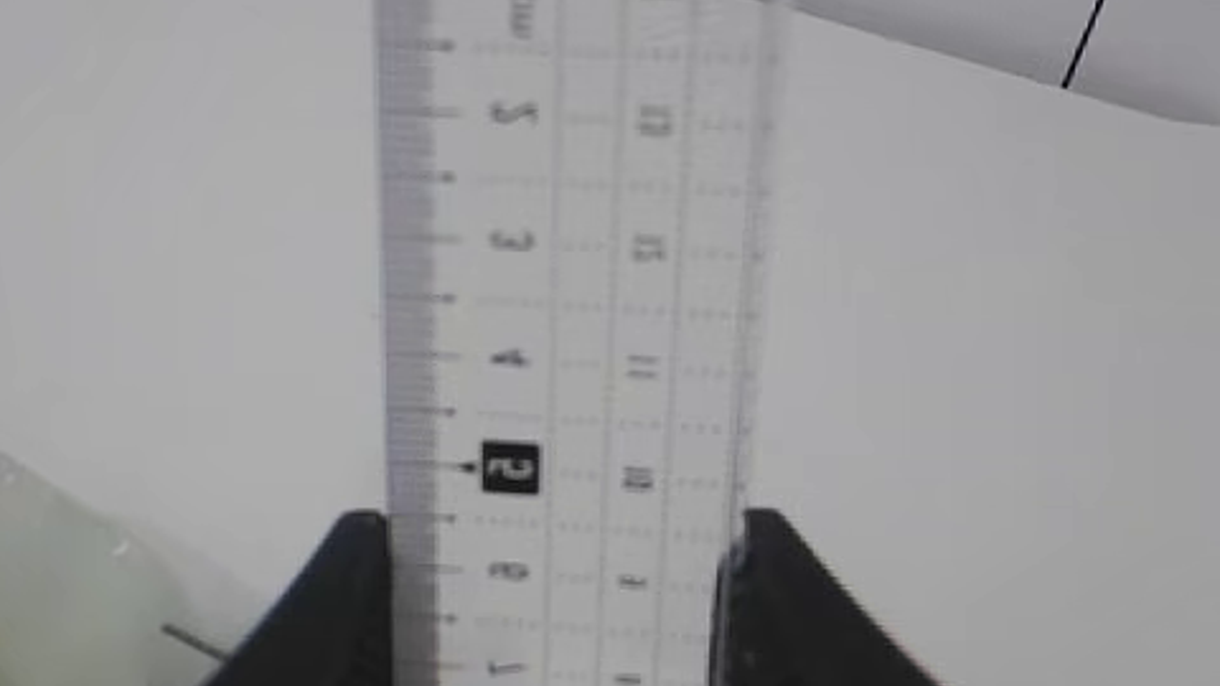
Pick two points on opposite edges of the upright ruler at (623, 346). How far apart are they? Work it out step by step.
True span ≈ 3.1 cm
Opposite edges: (387, 346), (753, 346)
Span in pixels = 753 − 387 = 366 px
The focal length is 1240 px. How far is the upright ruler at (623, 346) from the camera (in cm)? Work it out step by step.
Distance from the camera = focal length × true span ÷ span in pixels = 1240 × 3.1 ÷ 366 = 10.5 cm
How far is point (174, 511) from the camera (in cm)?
40.3
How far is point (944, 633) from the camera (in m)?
0.397
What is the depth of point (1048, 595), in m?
0.415
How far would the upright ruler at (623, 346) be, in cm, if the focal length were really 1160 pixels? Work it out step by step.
Distance from the camera = focal length × true span ÷ span in pixels = 1160 × 3.1 ÷ 366 = 9.8 cm
